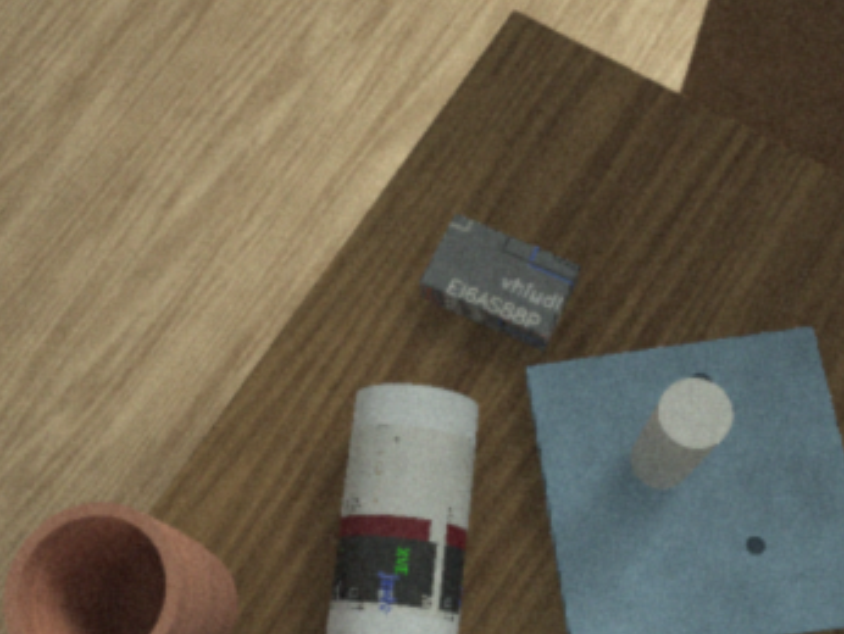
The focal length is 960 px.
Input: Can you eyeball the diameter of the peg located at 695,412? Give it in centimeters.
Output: approximately 2 centimetres
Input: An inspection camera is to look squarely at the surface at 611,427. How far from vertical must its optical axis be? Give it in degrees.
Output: approximately 0 deg
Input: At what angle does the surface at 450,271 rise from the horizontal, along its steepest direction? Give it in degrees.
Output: approximately 0 deg
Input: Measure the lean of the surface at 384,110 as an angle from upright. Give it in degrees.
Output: approximately 90 deg
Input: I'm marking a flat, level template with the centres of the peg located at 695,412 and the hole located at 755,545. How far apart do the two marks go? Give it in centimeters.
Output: approximately 5 centimetres
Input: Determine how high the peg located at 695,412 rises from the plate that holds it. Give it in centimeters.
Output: approximately 7 centimetres
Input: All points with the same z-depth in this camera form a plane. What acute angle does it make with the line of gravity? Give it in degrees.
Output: approximately 68 deg
